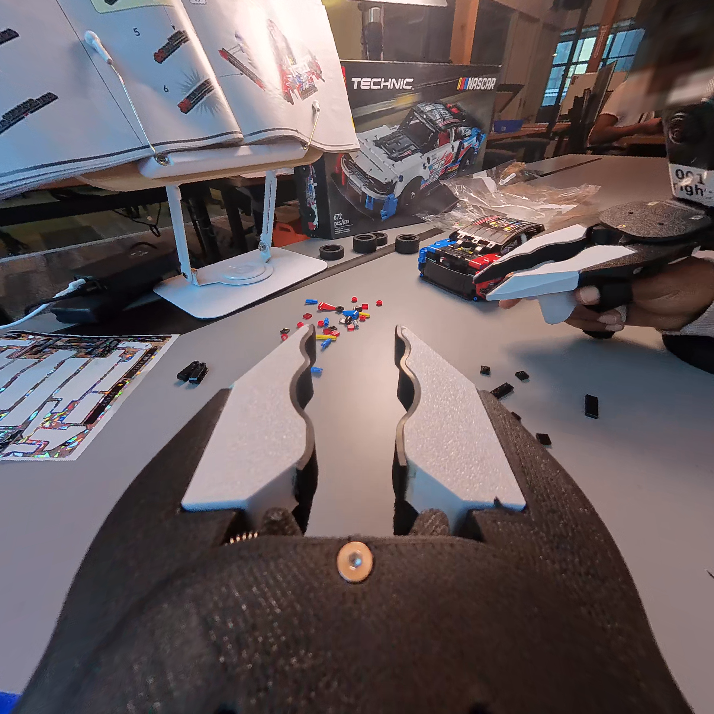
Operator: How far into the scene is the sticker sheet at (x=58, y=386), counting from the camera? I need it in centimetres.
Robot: About 27.3 centimetres
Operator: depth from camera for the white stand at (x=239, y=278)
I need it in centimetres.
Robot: About 43.6 centimetres
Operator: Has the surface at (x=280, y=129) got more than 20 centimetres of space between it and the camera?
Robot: Yes
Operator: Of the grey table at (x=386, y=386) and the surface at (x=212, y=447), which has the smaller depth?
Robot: The surface at (x=212, y=447)
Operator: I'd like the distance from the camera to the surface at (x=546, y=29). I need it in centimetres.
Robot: About 488.6 centimetres
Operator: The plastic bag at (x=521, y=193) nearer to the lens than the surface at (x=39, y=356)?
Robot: No
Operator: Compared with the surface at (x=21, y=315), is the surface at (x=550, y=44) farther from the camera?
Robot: Yes
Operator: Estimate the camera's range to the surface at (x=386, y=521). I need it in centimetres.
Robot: About 17.9 centimetres
